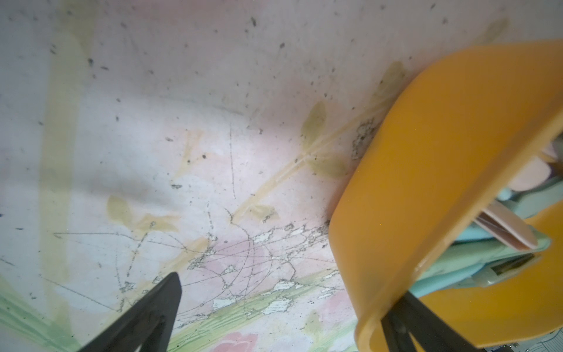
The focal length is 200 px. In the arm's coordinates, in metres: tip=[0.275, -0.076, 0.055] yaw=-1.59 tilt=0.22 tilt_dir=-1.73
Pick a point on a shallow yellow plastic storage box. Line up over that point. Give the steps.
Shallow yellow plastic storage box: pixel (417, 163)
Going straight down, the gripper lands at: (265, 220)
Error right in the image ~ 0.056 m
Error up in the image ~ 0.056 m
Image right, in the arm's axes = (cos(yaw), sin(yaw)) = (cos(-1.59), sin(-1.59)) = (-0.019, -1.000)
Image up, in the arm's axes = (-sin(yaw), cos(yaw)) = (1.000, -0.019)
Move = error right * image right + error up * image up = 0.056 * (-0.019, -1.000) + 0.056 * (1.000, -0.019) = (0.055, -0.057) m
New position = tip + move = (0.275, -0.076) + (0.055, -0.057) = (0.330, -0.133) m
Distance to move = sqrt(0.055**2 + (-0.057)**2) = 0.079 m
Lined up before the move (within 0.02 m)? 0.079 >= 0.02, so no
